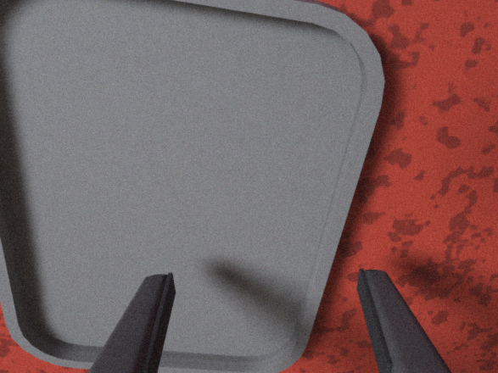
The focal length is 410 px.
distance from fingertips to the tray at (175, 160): 5.1 centimeters
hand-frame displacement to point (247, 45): left 0.5 centimeters / up 7.5 centimeters / forward 2.0 centimeters
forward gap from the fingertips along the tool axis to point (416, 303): 2.3 centimeters
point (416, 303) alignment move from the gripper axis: right 6.6 centimeters / down 3.9 centimeters
